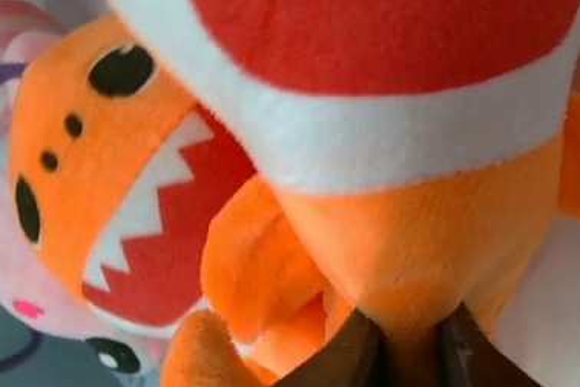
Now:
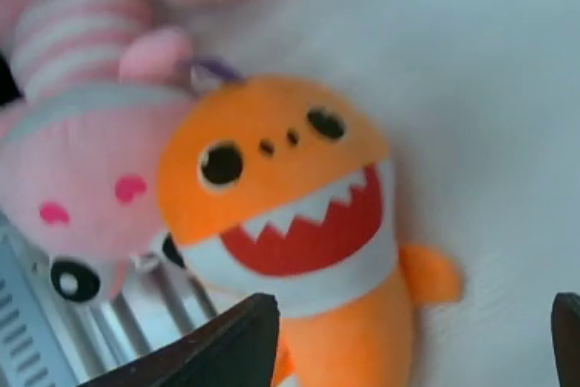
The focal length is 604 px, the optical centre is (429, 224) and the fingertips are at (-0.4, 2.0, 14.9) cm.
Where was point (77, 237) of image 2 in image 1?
[68, 318]
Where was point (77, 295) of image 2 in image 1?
[124, 368]
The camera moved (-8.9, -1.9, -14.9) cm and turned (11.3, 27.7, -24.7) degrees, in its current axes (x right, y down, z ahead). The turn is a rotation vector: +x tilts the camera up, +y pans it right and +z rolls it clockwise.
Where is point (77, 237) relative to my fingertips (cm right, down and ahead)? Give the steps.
Match in image 1: (68, 318)
Lens distortion: small
Corrected for the turn = (68, 318) rotated by (-11.3, -27.7, 24.7) degrees = (-630, 177)
Shift in x = -630 − 77 = -707 px
Pixels from centre = -630 − 429 = -1059 px
Depth = (focal length × move right − pixels from centre × move ahead) ÷ shift = (604 × (-8.9) − (-1059) × (-14.9)) ÷ (-707) = (-5375.6 − 15779.1) ÷ (-707) = -21154.7 ÷ (-707) = 29.9 cm
Right of the camera ≈ -17.6 cm
Down from the camera ≈ 0.6 cm
From the fingertips = (right, down, depth) − fingertips = (-17.6, 0.6, 29.9) − (-0.4, 2.0, 14.9) = (-17.2, -1.4, 15.0) cm
If I closed now, would that point be between the fingertips? no
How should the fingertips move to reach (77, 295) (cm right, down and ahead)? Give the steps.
Match in image 1: (124, 368)
Lens distortion: small
Corrected for the turn = (124, 368) rotated by (-11.3, -27.7, 24.7) degrees = (-559, 295)
Shift in x = -559 − 77 = -636 px
Pixels from centre = -559 − 429 = -988 px
Depth = (focal length × move right − pixels from centre × move ahead) ÷ shift = (604 × (-8.9) − (-988) × (-14.9)) ÷ (-636) = (-5375.6 − 14721.2) ÷ (-636) = -20096.8 ÷ (-636) = 31.6 cm
Right of the camera ≈ -18.7 cm
Down from the camera ≈ 3.8 cm
From the fingertips = (right, down, depth) − fingertips = (-18.7, 3.8, 31.6) − (-0.4, 2.0, 14.9) = (-18.3, 1.8, 16.7) cm
If I closed now, would that point be between the fingertips? no
